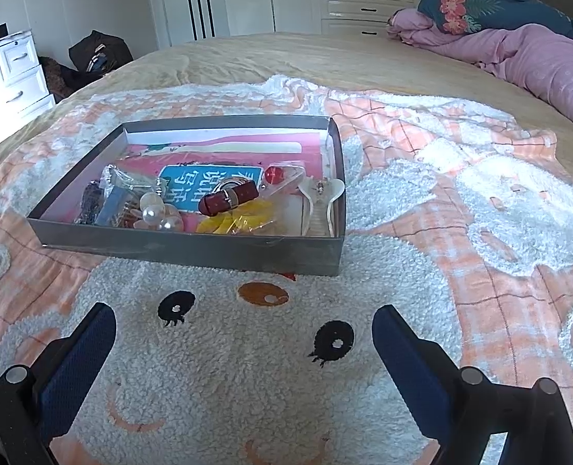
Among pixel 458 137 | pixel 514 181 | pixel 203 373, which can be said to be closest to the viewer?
pixel 203 373

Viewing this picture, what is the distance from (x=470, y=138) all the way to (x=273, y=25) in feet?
8.10

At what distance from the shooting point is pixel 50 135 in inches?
19.71

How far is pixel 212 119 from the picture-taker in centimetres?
39.9

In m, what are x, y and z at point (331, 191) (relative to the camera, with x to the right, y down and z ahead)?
(0.038, -0.034, 0.263)

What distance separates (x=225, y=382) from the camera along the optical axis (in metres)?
0.17

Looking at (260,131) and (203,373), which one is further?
(260,131)

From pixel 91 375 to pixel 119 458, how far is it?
0.11m

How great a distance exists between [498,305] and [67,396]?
255 mm

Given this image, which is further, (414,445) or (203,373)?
(203,373)

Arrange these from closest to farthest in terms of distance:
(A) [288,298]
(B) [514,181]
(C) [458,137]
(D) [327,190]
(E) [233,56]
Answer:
1. (A) [288,298]
2. (D) [327,190]
3. (B) [514,181]
4. (C) [458,137]
5. (E) [233,56]

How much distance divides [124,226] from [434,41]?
58.58 inches

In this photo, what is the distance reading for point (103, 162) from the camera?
36.8cm

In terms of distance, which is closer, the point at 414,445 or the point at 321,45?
the point at 414,445

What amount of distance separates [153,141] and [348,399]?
0.41 meters

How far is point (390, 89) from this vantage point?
61.6 centimetres

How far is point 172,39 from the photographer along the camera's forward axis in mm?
2881

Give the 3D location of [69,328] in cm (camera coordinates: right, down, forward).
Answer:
(-16.4, 7.7, 19.6)

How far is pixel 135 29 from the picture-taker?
240.4 centimetres

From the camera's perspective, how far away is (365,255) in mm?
257

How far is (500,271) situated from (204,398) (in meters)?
0.24

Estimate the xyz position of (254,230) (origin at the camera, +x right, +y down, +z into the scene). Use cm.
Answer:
(-2.5, -0.1, 24.6)

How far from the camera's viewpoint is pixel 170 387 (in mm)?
167
